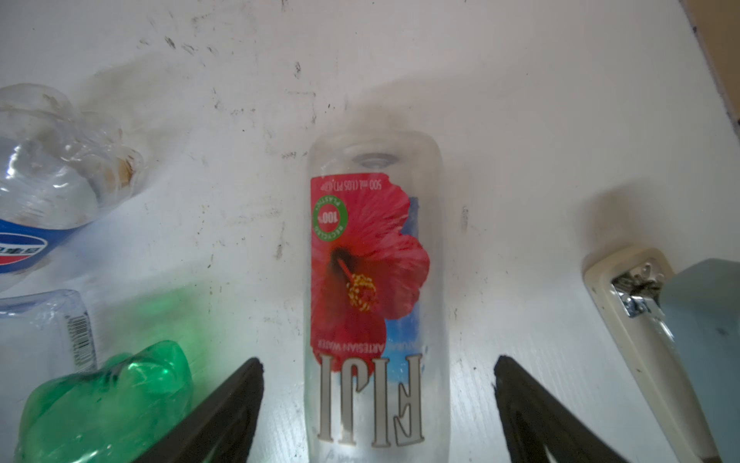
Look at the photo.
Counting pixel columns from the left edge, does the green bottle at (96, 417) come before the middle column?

Yes

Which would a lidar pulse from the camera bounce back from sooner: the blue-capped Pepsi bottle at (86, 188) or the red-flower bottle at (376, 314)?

The red-flower bottle

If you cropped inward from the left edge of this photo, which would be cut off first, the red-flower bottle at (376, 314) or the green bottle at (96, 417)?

The green bottle

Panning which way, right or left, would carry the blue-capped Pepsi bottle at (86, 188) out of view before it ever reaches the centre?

Right

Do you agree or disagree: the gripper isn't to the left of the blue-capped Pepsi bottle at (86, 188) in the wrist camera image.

Agree

